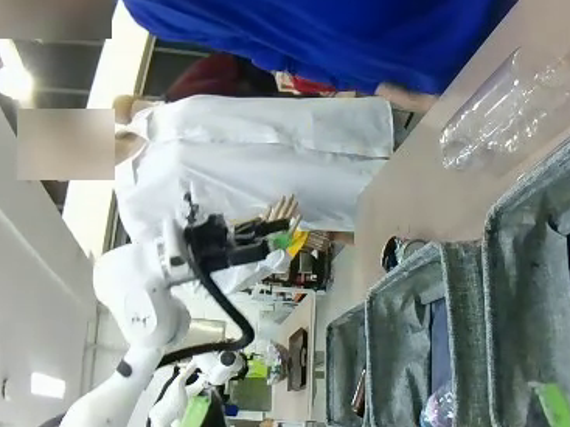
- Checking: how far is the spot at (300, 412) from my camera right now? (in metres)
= 2.355
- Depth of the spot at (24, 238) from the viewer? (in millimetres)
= 3624
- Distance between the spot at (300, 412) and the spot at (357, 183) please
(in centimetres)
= 138.1
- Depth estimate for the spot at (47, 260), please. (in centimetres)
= 412.3
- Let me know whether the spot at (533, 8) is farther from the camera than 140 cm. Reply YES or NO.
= NO
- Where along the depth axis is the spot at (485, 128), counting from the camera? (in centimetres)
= 72.2
